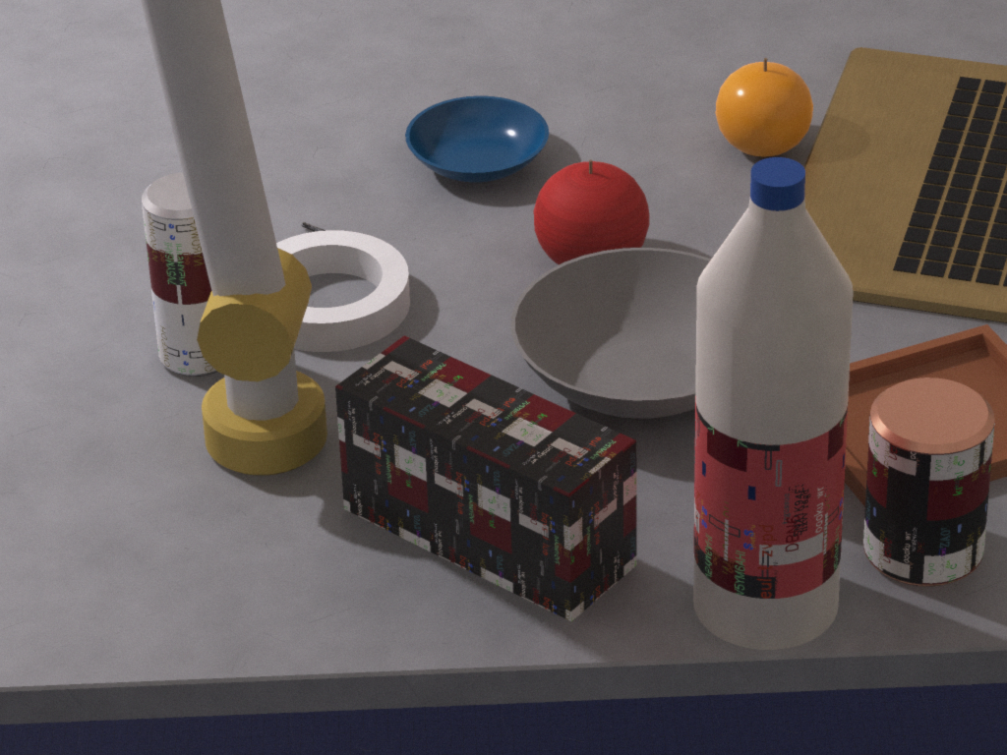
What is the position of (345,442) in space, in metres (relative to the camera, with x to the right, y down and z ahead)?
(-0.098, 0.041, 1.986)

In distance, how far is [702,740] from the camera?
299.3 centimetres

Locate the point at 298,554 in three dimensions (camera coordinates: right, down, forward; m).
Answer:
(-0.128, 0.111, 1.988)

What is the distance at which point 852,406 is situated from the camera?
2.090 m

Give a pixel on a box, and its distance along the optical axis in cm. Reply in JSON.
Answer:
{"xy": [489, 476], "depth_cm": 191.0}

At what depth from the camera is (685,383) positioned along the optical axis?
6.933ft

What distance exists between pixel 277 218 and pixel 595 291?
0.265 metres

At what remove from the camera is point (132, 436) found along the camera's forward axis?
209.0 cm

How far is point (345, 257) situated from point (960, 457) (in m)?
0.526

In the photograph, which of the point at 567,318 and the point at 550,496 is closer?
the point at 550,496

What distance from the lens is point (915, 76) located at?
2403 mm

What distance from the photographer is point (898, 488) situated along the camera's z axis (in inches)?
75.03

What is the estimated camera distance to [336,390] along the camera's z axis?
1.965 metres

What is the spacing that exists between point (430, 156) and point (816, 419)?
60.6 cm

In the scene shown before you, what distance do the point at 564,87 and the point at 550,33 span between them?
0.268 ft

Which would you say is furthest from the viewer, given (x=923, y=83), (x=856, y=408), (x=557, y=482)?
(x=923, y=83)

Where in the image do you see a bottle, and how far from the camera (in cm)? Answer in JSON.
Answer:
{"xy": [771, 422], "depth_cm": 180.3}

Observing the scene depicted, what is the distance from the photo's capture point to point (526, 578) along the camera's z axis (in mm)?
1936

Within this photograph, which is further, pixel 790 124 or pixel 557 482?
pixel 790 124
